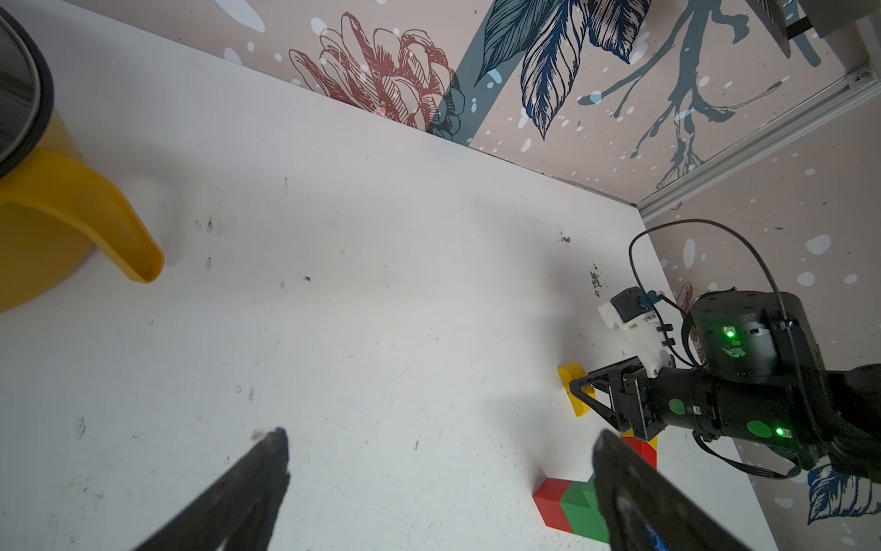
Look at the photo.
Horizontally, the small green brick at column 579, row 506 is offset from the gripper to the right.
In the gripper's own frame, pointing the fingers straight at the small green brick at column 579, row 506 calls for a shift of 14 cm right and 24 cm down.
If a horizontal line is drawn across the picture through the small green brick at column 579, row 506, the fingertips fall above it.
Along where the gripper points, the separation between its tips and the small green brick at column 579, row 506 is 11 cm.
